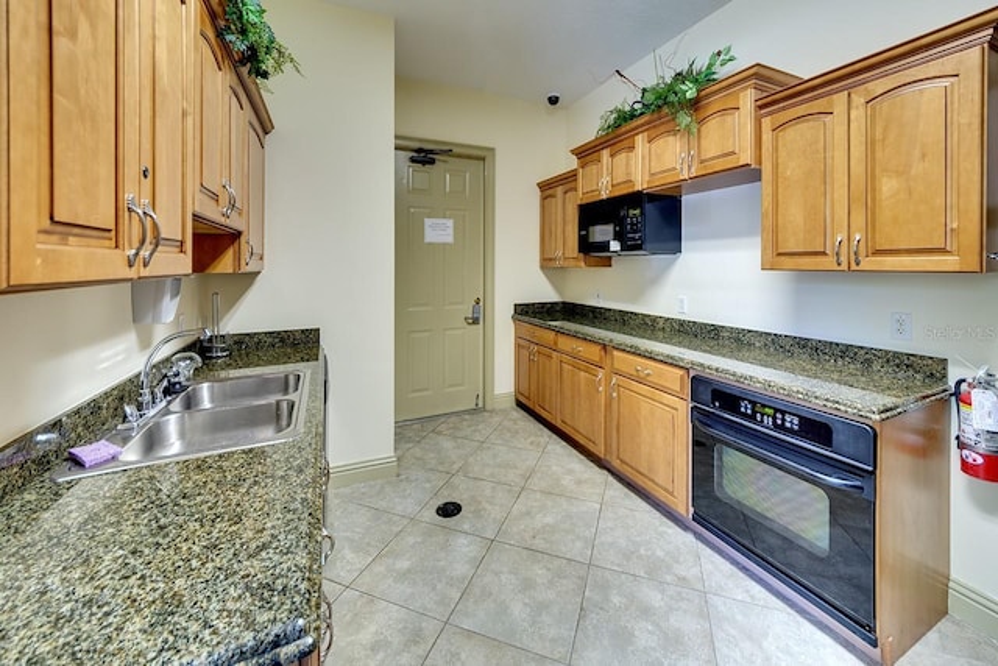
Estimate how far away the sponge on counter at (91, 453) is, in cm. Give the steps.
Endpoints: (72, 460), (119, 446)
True size ≈ 12.7 cm
Apparent size = sqrt((119 - 72)^2 + (460 - 446)^2) = 49 px
Focal length ≈ 460 px
Distance = focal length * true size / apparent size = 460 * 12.7 / 49 = 119.2 cm
